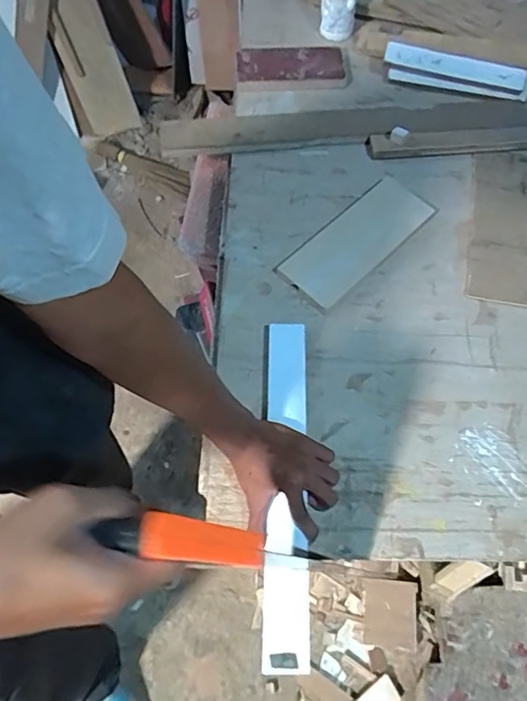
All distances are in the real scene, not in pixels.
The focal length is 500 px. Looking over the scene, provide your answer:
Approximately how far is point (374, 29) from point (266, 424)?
74.9 centimetres

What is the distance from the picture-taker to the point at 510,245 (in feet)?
2.38

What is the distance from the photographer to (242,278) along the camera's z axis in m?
0.73

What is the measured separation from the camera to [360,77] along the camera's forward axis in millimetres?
869

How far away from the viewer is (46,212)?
24.9 centimetres

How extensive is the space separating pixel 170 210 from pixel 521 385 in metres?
1.28

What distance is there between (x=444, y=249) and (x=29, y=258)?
0.61m

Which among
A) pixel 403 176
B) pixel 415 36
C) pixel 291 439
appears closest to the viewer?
pixel 291 439

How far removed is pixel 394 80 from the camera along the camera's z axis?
2.794 feet

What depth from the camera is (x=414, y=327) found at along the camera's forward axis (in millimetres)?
687

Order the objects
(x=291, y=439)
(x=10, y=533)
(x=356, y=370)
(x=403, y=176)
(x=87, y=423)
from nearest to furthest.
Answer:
(x=10, y=533), (x=87, y=423), (x=291, y=439), (x=356, y=370), (x=403, y=176)

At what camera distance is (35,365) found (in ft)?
1.58

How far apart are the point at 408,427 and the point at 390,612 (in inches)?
26.87

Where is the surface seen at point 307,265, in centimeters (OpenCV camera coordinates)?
(6.6, -12.4, 72.7)

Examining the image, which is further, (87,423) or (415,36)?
(415,36)

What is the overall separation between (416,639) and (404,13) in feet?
4.11

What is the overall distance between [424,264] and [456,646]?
0.81 meters

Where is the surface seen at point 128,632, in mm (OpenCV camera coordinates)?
(-291, 617, 1156)

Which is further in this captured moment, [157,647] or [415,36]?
[157,647]

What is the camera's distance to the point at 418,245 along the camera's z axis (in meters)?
0.73

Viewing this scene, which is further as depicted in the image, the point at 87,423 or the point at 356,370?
the point at 356,370

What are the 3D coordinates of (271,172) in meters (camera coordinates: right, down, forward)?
(0.014, -0.287, 0.800)

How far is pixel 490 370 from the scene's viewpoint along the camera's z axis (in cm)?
66.0
